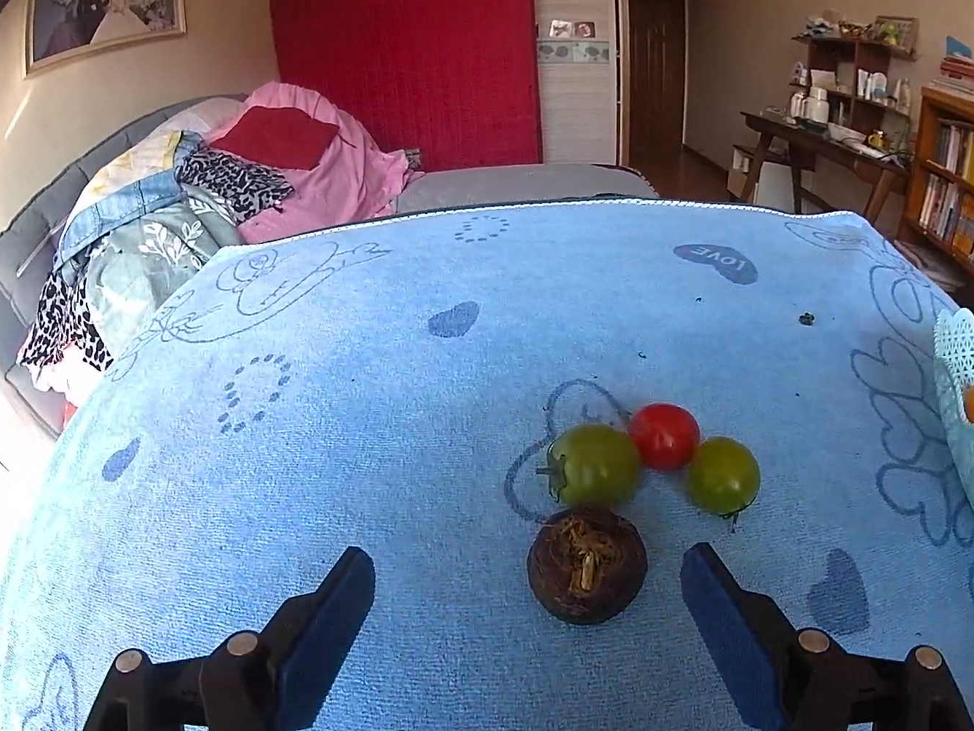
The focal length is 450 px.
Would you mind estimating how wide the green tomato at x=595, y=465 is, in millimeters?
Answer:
About 33 mm.
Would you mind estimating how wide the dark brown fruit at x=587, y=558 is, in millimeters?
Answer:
About 37 mm.
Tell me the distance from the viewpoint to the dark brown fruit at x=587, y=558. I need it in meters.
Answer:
About 0.131 m.
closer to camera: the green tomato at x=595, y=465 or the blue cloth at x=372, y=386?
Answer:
The green tomato.
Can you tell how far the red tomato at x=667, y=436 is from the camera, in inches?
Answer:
About 6.7 in.
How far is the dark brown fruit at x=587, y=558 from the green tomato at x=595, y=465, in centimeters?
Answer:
About 3.5 cm.
